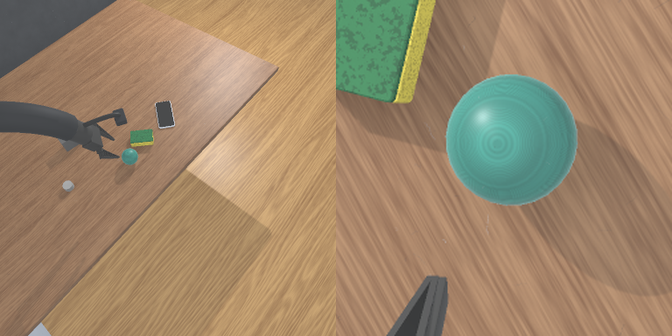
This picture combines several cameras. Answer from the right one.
**Question:** What's the 3D distance the spot at pixel (669, 311) to the sponge at (368, 6)?
(A) 23.3 centimeters (B) 6.3 centimeters (C) 44.5 centimeters (D) 12.1 centimeters
**Answer:** (A) 23.3 centimeters

**Question:** Which of the ball at (511, 140) and the sponge at (368, 6) is the camera farther from?
(A) the ball (B) the sponge
**Answer:** (B) the sponge

**Question:** Need depth of the spot at pixel (561, 135) from the camera.
(A) 28.1 centimeters (B) 47.3 centimeters
**Answer:** (A) 28.1 centimeters

**Question:** distance camera the spot at pixel (669, 311)
(A) 33.0 centimeters (B) 15.4 centimeters
**Answer:** (A) 33.0 centimeters

